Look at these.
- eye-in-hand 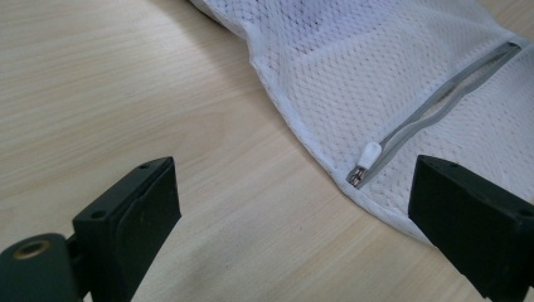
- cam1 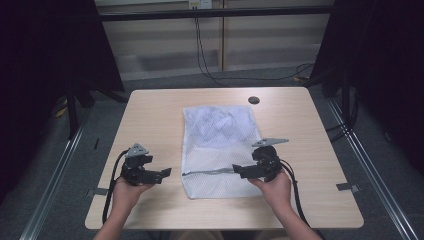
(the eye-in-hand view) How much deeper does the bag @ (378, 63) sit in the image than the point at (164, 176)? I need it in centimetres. Around 14.6 cm, I think.
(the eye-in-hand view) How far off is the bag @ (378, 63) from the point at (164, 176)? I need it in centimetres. About 20.8 cm apart.
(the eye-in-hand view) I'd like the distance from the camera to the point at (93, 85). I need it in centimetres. Depth: 18.9 cm.
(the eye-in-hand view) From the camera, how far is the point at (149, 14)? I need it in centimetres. I'd estimate 23.3 cm.
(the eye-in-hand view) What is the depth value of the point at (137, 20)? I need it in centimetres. The depth is 22.8 cm.
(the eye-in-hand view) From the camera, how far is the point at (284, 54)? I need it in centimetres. The depth is 21.2 cm.
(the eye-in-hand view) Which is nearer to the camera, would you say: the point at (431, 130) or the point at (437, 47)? The point at (431, 130) is closer to the camera.
